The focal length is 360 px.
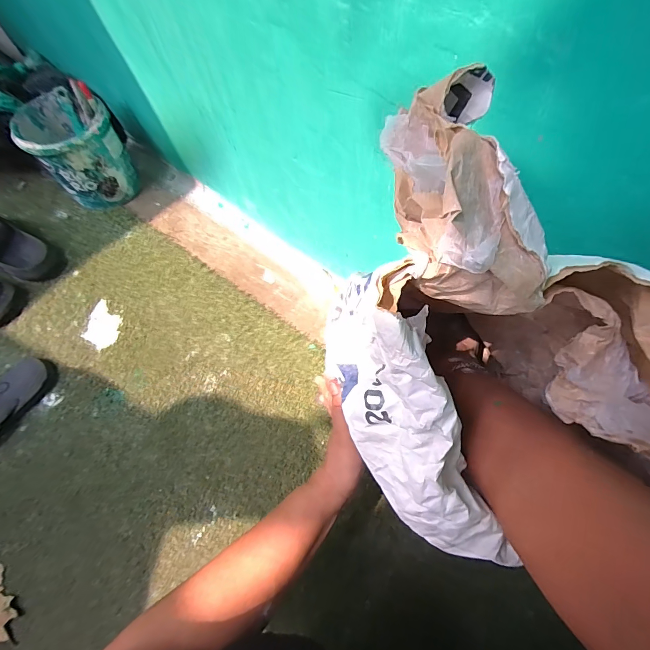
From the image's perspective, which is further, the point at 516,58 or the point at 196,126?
the point at 196,126

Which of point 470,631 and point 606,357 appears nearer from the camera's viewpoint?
point 606,357

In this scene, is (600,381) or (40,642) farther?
(40,642)

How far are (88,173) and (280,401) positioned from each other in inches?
24.12

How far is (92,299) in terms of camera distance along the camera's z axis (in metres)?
0.742

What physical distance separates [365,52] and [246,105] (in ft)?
0.775

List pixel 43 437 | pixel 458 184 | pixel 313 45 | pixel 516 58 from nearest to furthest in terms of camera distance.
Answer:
1. pixel 458 184
2. pixel 516 58
3. pixel 313 45
4. pixel 43 437

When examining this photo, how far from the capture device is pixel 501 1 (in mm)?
227

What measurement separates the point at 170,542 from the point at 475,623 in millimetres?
425

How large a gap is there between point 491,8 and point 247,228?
0.642 m

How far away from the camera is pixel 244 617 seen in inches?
11.89

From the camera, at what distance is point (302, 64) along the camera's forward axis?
1.243ft

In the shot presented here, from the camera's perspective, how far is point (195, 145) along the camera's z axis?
0.737 meters

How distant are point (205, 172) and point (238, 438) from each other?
56.3 cm

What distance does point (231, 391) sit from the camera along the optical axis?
2.038 feet

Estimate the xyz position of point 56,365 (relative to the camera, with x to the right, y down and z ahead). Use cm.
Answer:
(-48.4, 7.6, 68.8)

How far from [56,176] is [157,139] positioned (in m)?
0.216

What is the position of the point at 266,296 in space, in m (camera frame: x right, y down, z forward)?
(-0.113, -0.055, 0.723)

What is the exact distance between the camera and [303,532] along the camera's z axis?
1.091 ft

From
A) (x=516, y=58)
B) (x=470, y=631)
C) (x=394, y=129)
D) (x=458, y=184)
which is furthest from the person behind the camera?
(x=470, y=631)

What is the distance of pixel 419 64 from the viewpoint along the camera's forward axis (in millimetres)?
290

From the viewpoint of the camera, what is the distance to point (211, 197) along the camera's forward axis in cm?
84.4

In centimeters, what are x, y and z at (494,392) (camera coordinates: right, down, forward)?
(12.1, 4.8, 24.5)
